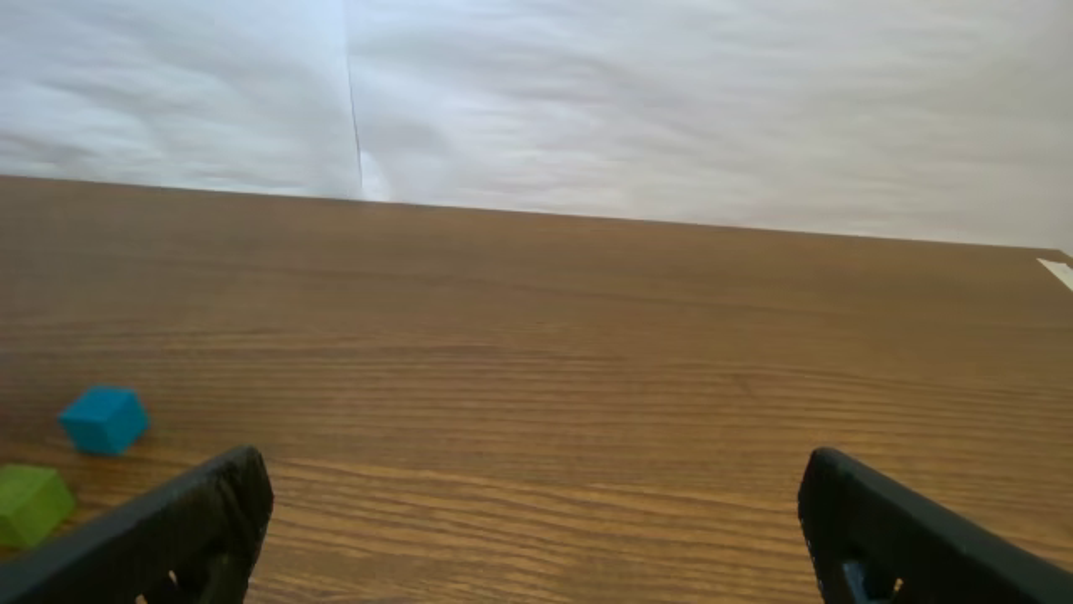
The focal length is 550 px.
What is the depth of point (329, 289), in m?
0.474
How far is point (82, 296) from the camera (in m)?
0.449
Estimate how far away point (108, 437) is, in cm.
30.6
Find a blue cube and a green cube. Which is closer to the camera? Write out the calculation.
Blue cube: at (103, 418), depth ≈ 30.3 cm
Green cube: at (31, 500), depth ≈ 25.5 cm
Compare the depths: 25.5 < 30.3
Closer to the camera: green cube
